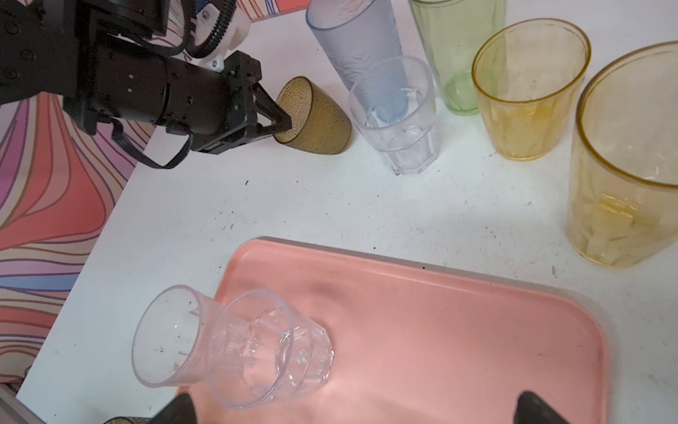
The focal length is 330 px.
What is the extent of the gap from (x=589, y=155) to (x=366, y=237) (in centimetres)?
22.6

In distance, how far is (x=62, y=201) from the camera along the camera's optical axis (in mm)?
604

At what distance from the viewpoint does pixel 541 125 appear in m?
0.265

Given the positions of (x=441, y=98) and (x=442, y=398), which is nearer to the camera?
(x=442, y=398)

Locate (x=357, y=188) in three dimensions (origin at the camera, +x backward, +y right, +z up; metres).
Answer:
(-0.396, 0.022, 0.026)

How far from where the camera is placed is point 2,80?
0.666 ft

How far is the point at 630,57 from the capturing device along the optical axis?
17.6 cm

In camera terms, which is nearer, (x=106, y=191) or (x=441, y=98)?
(x=441, y=98)

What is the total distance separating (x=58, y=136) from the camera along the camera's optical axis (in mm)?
597

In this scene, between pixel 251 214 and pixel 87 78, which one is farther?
pixel 251 214

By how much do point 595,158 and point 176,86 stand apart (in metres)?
0.302

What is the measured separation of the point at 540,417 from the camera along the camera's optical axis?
79 millimetres

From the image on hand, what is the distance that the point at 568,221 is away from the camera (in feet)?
0.884

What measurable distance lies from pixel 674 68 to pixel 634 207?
0.076 meters

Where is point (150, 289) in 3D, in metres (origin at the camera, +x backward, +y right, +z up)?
(-0.479, -0.265, -0.104)

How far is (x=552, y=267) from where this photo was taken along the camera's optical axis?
27.2 cm

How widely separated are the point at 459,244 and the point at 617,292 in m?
0.122
